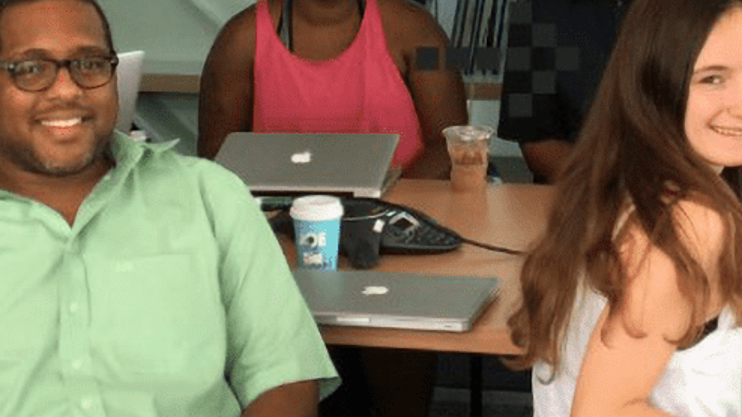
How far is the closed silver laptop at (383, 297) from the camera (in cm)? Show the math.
Opposite edges: (297, 286), (498, 295)
True size ~ 31.4 cm
Apparent size = sqrt((498 - 297)**2 + (295 - 286)**2) = 201 px
Focal length ~ 1970 px
Depth = focal length * true size / apparent size = 1970 * 31.4 / 201 = 307.8 cm
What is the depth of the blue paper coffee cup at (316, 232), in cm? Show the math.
Opposite edges: (317, 194), (317, 269)
True size ~ 12.7 cm
Apparent size = 269 - 194 = 75 px
Depth = focal length * true size / apparent size = 1970 * 12.7 / 75 = 333.6 cm
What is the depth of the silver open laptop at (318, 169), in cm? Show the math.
Opposite edges: (217, 162), (392, 166)
True size ~ 34.2 cm
Apparent size = sqrt((392 - 217)**2 + (166 - 162)**2) = 175 px
Depth = focal length * true size / apparent size = 1970 * 34.2 / 175 = 385.0 cm
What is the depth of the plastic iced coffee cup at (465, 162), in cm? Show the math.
Opposite edges: (466, 125), (466, 191)
True size ~ 13.4 cm
Apparent size = 191 - 125 = 66 px
Depth = focal length * true size / apparent size = 1970 * 13.4 / 66 = 400.0 cm
